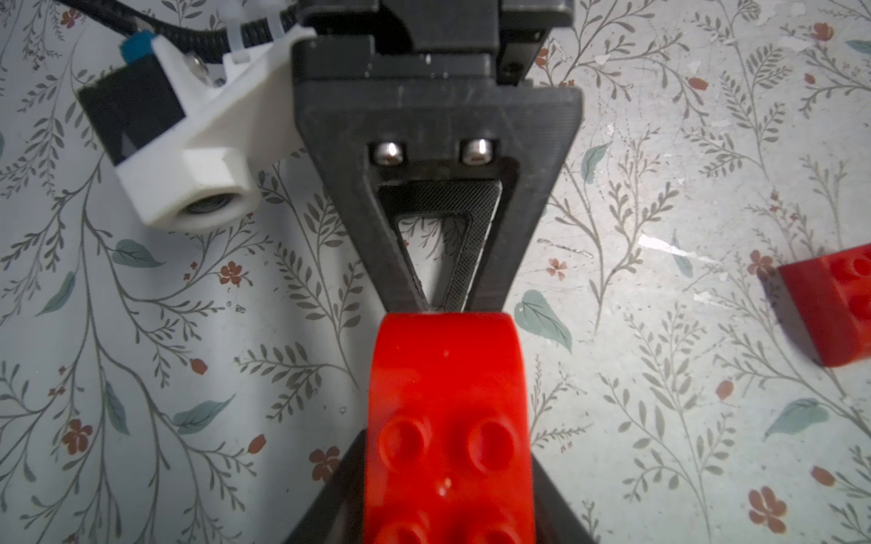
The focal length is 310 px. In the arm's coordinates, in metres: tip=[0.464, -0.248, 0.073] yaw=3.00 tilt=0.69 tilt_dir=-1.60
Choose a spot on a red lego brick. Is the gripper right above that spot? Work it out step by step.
Red lego brick: pixel (449, 458)
Where the gripper would land: (434, 443)
Gap right in the picture ~ 0.007 m
Gap up in the picture ~ 0.008 m (measured in the arm's xy plane; from this camera angle, the point appears below the landing spot)
Picture right, in the arm's axes = (cos(yaw), sin(yaw)) = (cos(3.00), sin(3.00)) = (-0.990, 0.141)
Picture up, in the arm's axes = (-sin(yaw), cos(yaw)) = (-0.141, -0.990)
Move = gap right * picture right + gap up * picture up = 0.007 * (-0.990, 0.141) + 0.008 * (-0.141, -0.990) = (-0.008, -0.007) m
New position = tip + move = (0.464, -0.248) + (-0.008, -0.007) = (0.456, -0.255) m
Length of the move = sqrt((-0.008)**2 + (-0.007)**2) = 0.011 m
Lined up (within 0.02 m)? 0.011 < 0.02, so yes
